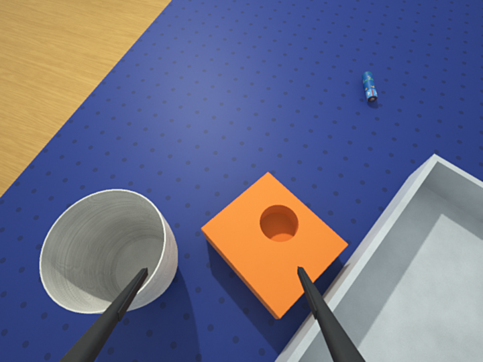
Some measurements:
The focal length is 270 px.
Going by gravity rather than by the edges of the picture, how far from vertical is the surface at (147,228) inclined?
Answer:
17 degrees.
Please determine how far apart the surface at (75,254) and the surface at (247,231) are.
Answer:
16.1 centimetres.
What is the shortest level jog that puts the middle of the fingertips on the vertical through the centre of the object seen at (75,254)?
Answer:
10.0 centimetres.
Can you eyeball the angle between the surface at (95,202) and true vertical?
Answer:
1 degree.
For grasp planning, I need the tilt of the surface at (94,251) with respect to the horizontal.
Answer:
79 degrees.
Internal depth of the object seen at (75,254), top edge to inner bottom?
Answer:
9.7 centimetres.
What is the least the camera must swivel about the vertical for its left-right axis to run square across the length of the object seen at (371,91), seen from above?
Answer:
5 degrees.
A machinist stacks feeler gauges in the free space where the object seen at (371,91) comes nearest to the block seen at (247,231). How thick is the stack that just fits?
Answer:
20.7 centimetres.
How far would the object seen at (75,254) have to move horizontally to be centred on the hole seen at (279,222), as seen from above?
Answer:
14.9 centimetres.
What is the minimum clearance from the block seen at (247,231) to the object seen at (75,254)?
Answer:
2.8 centimetres.
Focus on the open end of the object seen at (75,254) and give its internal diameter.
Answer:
9.3 centimetres.
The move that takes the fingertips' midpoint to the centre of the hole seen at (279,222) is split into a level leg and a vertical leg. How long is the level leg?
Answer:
8.1 centimetres.
